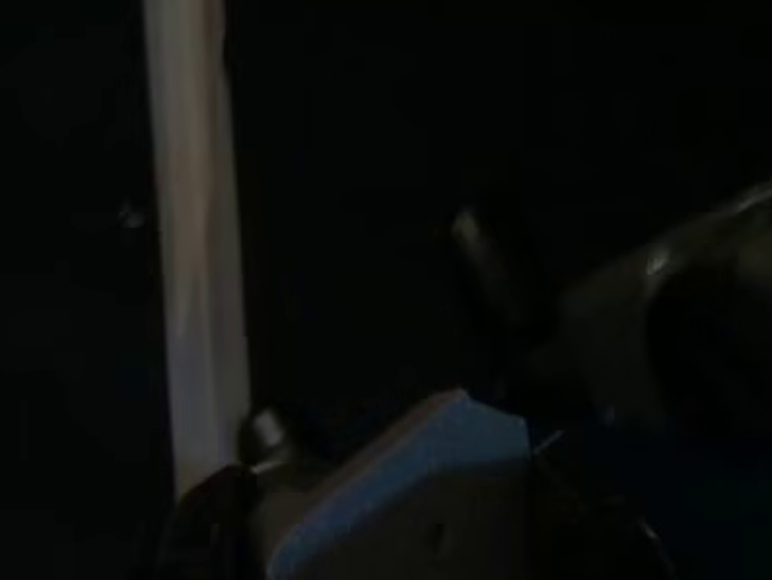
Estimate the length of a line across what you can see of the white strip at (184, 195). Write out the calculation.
Physical size: about 6.0 cm
Edges: (158, 197), (233, 192)
Size in pixels = sqrt((233 - 158)^2 + (197 - 192)^2) = 75 px
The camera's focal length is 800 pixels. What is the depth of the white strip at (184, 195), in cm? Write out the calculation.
Distance from the camera = focal length * physical size / size in pixels = 800 * 6.0 / 75 = 64.0 cm
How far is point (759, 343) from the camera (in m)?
0.25
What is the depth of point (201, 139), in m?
0.63
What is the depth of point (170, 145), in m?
0.63
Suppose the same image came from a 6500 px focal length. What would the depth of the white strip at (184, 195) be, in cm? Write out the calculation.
Distance from the camera = focal length * physical size / size in pixels = 6500 * 6.0 / 75 = 520.0 cm
